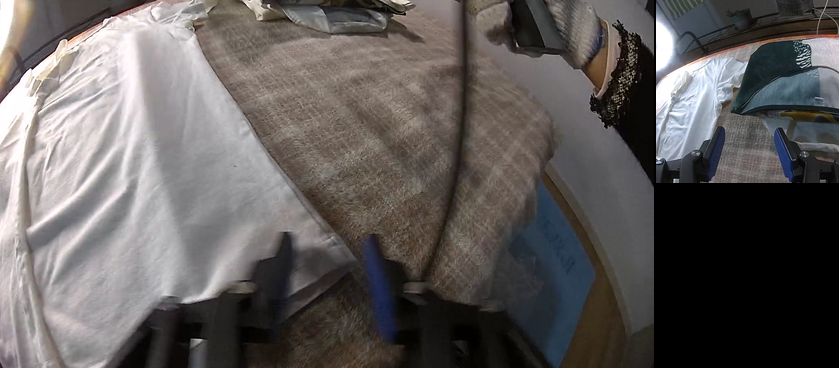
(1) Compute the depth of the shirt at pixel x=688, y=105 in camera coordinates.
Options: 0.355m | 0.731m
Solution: 0.355m
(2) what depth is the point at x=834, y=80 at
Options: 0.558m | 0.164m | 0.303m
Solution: 0.164m
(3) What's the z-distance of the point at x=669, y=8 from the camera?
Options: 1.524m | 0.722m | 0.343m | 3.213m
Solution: 0.722m
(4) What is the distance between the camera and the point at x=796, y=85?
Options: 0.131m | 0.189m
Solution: 0.189m
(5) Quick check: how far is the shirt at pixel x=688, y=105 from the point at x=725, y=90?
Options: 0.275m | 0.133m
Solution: 0.133m
